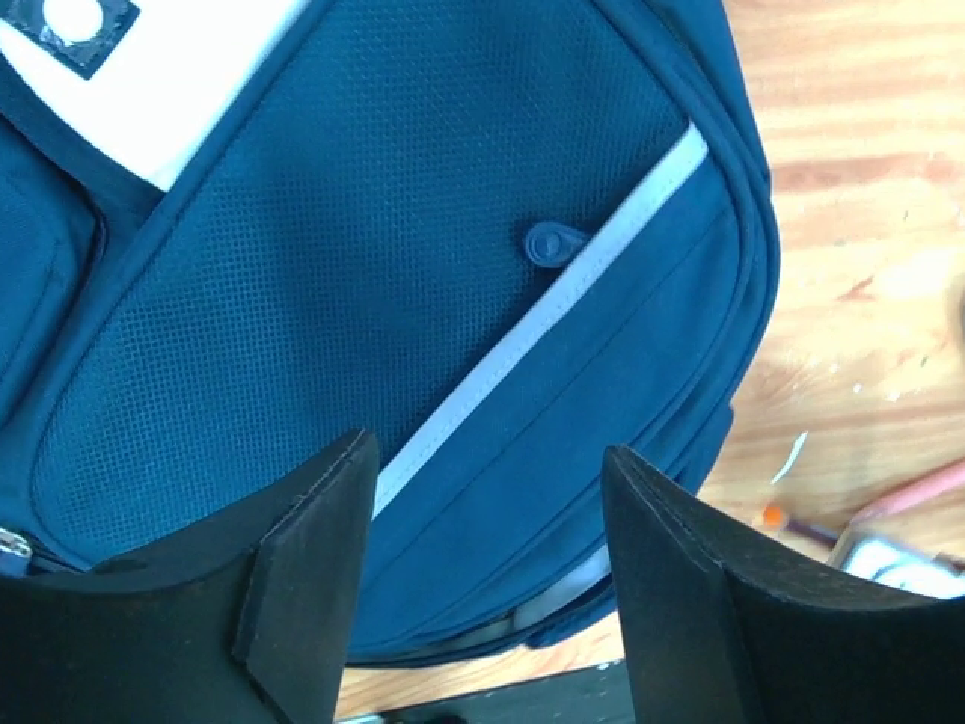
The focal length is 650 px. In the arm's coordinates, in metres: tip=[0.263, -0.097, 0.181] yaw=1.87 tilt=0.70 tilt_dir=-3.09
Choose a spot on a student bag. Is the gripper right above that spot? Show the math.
Student bag: at (338, 288)
Spot straight below the gripper: (451, 389)
Gap right in the image ≈ -0.034 m
Gap up in the image ≈ 0.032 m
Image right, in the arm's axes = (cos(yaw), sin(yaw)) = (cos(1.87), sin(1.87)) = (-0.295, 0.956)
Image up, in the arm's axes = (-sin(yaw), cos(yaw)) = (-0.956, -0.295)
Move = gap right × image right + gap up × image up = -0.034 × (-0.295, 0.956) + 0.032 × (-0.956, -0.295) = (-0.021, -0.042) m
Target = tip + move = (0.263, -0.097) + (-0.021, -0.042) = (0.242, -0.139) m
Length of the move = √((-0.021)² + (-0.042)²) = 0.047 m
Lined up (within 0.02 m)? 0.047 ≥ 0.02, so no
